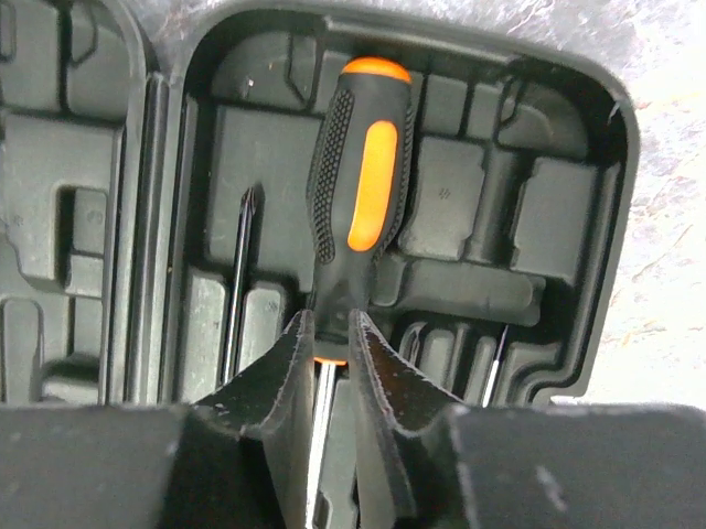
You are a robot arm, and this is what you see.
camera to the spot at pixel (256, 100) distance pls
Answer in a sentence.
From the lens, the spot at pixel (256, 100) is about 16.4 centimetres away.
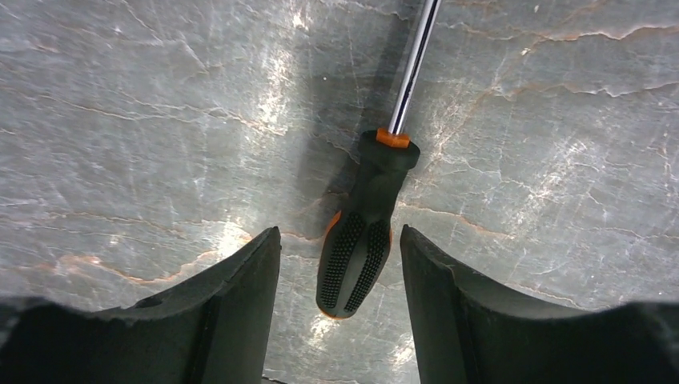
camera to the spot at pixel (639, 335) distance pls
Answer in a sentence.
From the lens, the spot at pixel (639, 335) is about 3.4 centimetres away.
